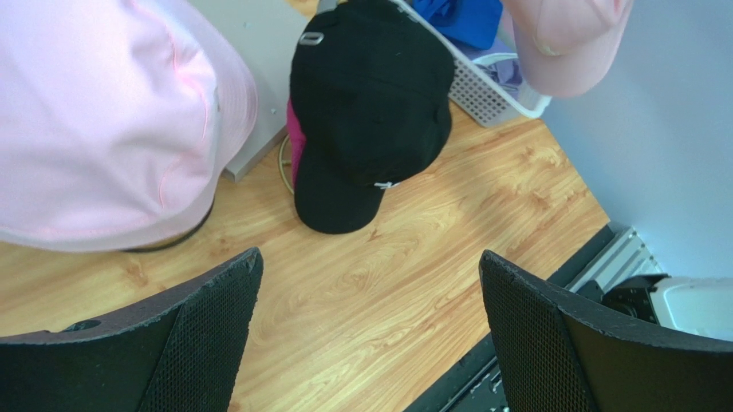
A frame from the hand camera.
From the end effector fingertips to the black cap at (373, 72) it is 0.206 metres.
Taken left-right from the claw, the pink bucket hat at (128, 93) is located 0.140 metres to the left.
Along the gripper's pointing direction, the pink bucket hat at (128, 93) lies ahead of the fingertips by 0.104 metres.
